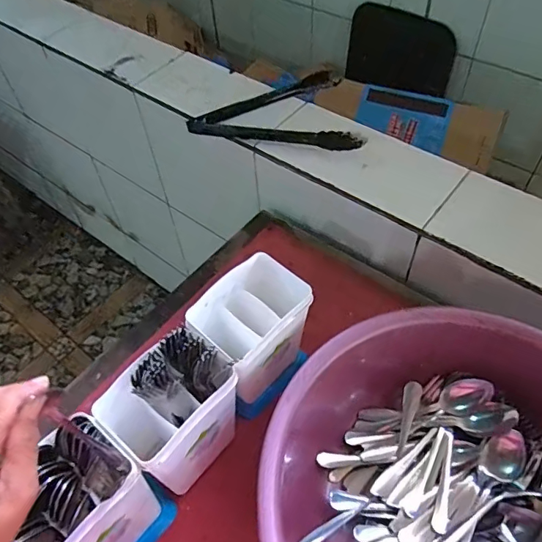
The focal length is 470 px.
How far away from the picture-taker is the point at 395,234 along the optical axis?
700 millimetres

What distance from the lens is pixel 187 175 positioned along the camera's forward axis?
3.356 feet

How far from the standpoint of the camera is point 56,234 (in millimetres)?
1768

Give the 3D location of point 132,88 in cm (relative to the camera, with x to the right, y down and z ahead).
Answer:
(-27.0, -35.6, 92.8)

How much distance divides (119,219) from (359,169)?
102.4 cm

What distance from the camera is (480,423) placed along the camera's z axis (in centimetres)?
52.4

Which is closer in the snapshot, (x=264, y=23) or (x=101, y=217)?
(x=101, y=217)

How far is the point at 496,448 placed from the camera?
516 mm

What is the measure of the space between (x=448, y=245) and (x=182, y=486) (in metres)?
0.449

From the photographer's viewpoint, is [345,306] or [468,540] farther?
[345,306]

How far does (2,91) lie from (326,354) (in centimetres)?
148.6

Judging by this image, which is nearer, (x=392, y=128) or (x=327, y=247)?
(x=327, y=247)

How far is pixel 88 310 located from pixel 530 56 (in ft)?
5.133

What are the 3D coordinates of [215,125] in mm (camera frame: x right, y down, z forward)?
(-93, -245, 802)

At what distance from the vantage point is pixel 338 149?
73.8cm

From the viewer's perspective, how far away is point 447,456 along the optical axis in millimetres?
540

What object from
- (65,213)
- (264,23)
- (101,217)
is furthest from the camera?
(264,23)

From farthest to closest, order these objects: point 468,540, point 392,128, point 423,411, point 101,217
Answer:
point 101,217 → point 392,128 → point 423,411 → point 468,540

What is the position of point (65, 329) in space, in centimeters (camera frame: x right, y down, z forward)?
(-66.6, 19.1, 153.9)

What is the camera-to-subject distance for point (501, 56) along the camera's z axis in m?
1.413

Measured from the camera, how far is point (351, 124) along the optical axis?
740mm

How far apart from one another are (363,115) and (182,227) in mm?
658

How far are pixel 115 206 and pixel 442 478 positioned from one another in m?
1.295
